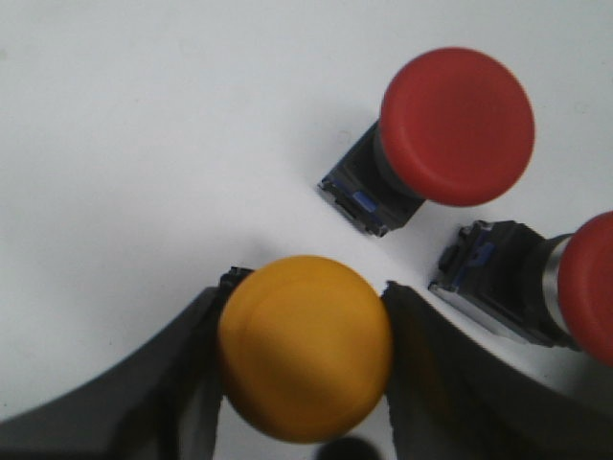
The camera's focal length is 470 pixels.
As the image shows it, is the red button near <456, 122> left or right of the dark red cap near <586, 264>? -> Left
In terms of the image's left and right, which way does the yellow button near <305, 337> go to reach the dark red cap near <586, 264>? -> Right
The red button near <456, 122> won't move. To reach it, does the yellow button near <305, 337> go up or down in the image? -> Up
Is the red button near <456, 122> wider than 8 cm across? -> No
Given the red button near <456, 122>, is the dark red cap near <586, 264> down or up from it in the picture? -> Down
